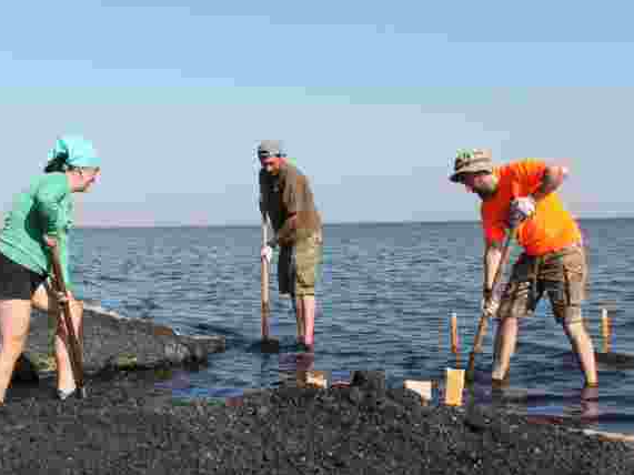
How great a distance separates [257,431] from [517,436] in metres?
1.85

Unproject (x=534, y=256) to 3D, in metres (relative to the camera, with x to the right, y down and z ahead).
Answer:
(2.31, 0.21, 8.46)

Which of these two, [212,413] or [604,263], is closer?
[212,413]

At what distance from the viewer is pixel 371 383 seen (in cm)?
617

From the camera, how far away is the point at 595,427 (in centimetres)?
745

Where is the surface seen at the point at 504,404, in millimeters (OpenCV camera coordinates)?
(1951, 1759, 8269)

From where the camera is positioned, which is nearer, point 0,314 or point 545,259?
point 0,314

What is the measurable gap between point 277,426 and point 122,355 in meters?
4.93

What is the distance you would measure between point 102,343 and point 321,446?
5.58 meters

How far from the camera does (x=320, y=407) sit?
5917 millimetres

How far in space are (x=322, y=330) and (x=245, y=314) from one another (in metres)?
2.79

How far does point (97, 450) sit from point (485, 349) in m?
8.71

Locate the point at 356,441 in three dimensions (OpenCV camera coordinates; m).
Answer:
(0.27, 1.42, 5.34)

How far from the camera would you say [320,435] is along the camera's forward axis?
544 cm

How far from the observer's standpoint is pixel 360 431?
5512 millimetres

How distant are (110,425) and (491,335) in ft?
32.4

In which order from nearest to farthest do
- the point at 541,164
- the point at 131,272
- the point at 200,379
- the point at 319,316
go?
the point at 541,164 < the point at 200,379 < the point at 319,316 < the point at 131,272

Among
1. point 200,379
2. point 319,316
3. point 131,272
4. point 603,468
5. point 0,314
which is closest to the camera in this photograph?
point 603,468

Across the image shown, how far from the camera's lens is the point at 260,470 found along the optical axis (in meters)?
4.85

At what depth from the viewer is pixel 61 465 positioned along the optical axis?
467cm

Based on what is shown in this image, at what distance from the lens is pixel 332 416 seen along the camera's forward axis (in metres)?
5.76

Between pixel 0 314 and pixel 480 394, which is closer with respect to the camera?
pixel 0 314

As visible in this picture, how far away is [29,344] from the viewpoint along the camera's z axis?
972 centimetres
